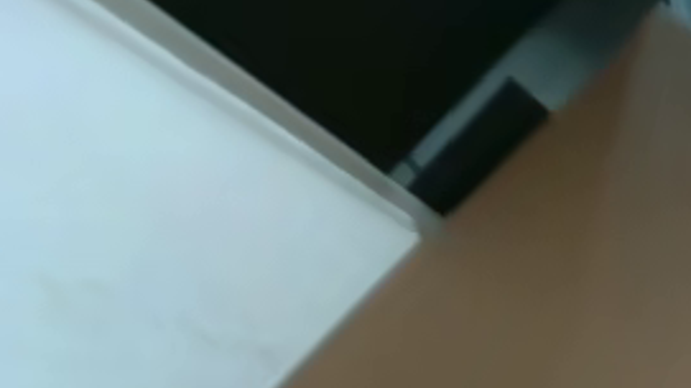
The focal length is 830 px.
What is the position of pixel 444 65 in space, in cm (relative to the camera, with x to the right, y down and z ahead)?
(12.7, -15.8, 105.2)

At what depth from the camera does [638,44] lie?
3.228 feet

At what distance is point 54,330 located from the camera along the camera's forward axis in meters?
0.777

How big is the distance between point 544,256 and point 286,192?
1.080 ft

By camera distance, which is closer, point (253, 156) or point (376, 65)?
point (253, 156)

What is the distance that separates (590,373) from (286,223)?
0.384 m

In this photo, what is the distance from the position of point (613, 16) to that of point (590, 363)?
1.650 feet

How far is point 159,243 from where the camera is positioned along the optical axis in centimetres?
78.6

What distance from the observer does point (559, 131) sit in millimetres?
1011

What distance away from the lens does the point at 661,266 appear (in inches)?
35.70

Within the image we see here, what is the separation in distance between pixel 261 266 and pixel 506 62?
444 mm

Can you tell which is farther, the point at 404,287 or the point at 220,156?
the point at 404,287

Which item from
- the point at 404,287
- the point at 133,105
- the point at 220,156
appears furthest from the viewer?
the point at 404,287

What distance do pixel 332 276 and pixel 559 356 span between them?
0.288 meters

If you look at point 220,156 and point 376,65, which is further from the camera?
point 376,65

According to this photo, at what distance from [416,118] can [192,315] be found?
0.389m

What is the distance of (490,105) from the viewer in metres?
1.078

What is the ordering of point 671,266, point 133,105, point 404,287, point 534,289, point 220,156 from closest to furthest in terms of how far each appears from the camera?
1. point 133,105
2. point 220,156
3. point 671,266
4. point 534,289
5. point 404,287

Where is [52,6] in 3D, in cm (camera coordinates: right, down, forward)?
(-18.4, -11.7, 57.7)

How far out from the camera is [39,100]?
2.019 ft

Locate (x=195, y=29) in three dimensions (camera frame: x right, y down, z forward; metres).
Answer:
(-0.133, -0.147, 0.803)

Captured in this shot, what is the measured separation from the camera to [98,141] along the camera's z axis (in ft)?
2.196

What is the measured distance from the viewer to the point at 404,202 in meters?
1.010
